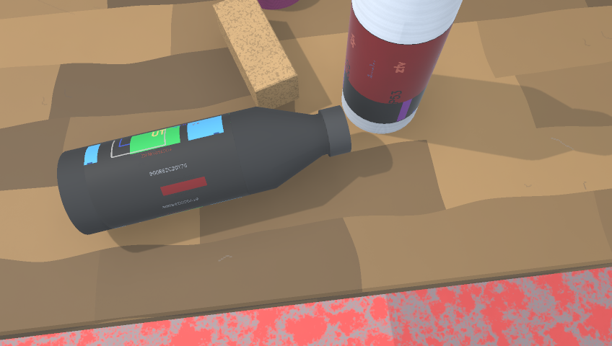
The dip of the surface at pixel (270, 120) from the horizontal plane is 26°.
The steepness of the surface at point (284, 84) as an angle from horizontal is 89°.
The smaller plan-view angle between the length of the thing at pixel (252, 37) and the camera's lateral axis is 65°.
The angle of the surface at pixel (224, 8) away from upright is 90°.
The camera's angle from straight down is 21°.
